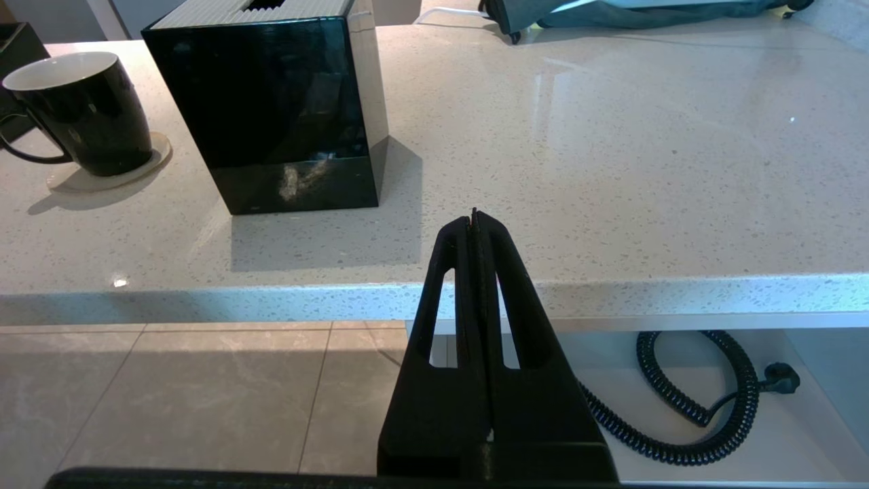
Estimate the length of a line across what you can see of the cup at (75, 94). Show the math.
Physical size: about 10.6 cm
Endpoints: (75, 53), (75, 161)
Size in the image = 161 - 53 = 108 px
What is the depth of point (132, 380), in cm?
127.5
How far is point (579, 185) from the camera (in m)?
0.380
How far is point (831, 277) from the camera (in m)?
0.304
